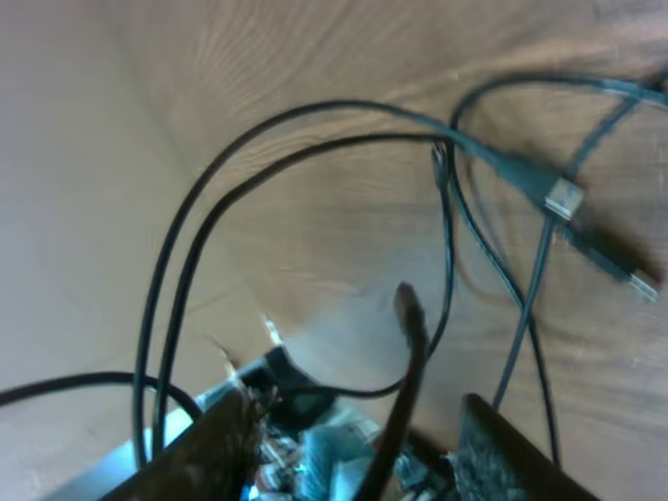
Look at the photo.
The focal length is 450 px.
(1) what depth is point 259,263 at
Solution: 72.5 centimetres
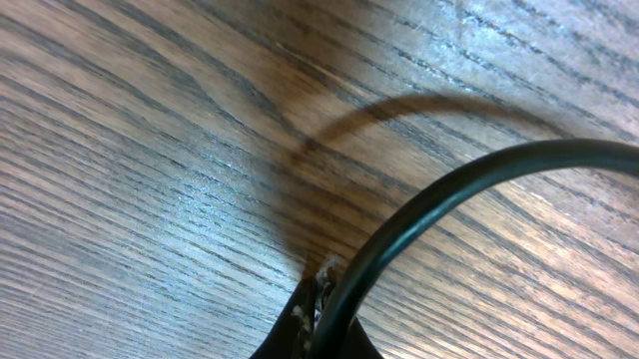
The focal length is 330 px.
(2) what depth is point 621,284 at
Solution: 9.2 centimetres
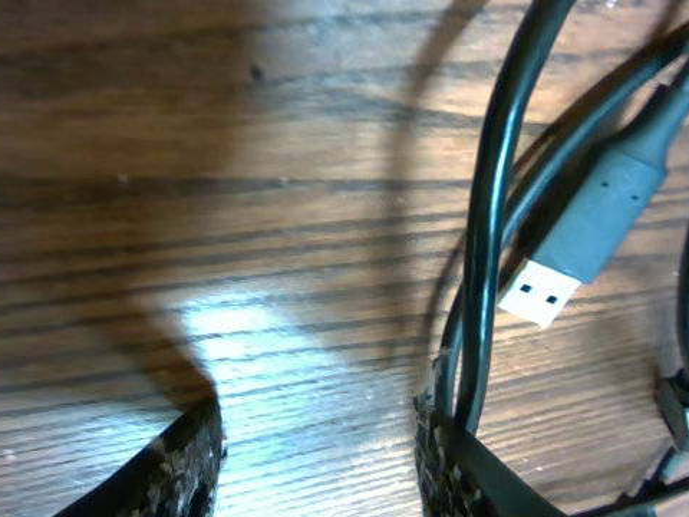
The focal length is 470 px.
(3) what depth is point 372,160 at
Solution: 7.8 centimetres
